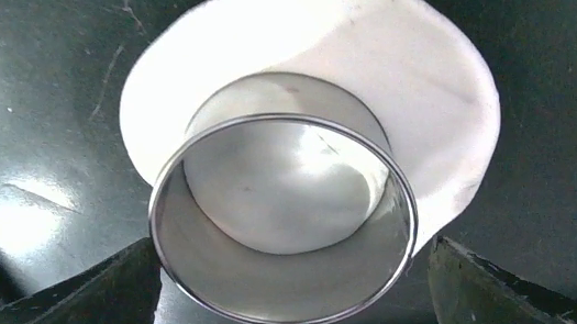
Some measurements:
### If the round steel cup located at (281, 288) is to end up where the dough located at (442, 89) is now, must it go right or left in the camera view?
Right

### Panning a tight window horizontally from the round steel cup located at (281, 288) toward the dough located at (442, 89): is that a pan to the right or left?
Right

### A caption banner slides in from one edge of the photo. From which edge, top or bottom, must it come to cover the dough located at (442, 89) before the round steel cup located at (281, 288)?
Top

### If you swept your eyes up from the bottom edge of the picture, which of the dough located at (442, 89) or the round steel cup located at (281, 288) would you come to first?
The round steel cup

